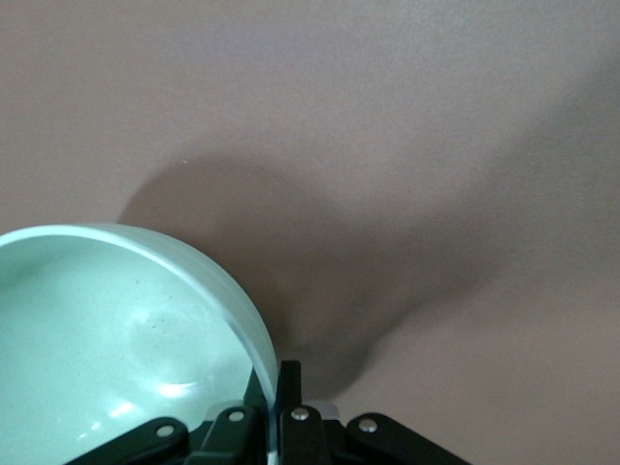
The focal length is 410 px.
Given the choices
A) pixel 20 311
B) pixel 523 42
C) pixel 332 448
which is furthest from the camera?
pixel 20 311

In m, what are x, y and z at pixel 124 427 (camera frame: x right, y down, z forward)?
(-0.085, 0.090, 0.183)

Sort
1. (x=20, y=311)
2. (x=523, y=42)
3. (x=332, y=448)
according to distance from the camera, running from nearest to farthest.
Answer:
1. (x=332, y=448)
2. (x=523, y=42)
3. (x=20, y=311)

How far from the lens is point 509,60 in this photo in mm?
143

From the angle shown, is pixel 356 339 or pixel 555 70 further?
pixel 356 339

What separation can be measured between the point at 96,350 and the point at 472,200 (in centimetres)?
17.7

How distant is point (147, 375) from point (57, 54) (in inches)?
5.93

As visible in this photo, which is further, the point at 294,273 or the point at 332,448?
the point at 294,273

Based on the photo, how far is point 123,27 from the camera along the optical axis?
166mm

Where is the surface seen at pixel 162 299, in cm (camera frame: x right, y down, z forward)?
(-6.6, 3.0, 18.1)

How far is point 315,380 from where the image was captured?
7.66 inches

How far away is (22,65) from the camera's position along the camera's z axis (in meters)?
0.18

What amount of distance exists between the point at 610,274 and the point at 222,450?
153mm

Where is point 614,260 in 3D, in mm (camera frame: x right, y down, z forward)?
(116, 11, 154)

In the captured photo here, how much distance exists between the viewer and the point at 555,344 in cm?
16.7

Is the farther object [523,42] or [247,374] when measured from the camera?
[247,374]

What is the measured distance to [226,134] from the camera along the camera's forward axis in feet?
0.56

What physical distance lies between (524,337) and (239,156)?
0.14 m

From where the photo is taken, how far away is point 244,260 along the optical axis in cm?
18.4

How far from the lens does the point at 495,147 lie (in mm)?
151

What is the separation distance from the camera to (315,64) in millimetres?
156

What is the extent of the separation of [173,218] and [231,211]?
0.096 feet

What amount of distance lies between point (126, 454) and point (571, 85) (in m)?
0.18
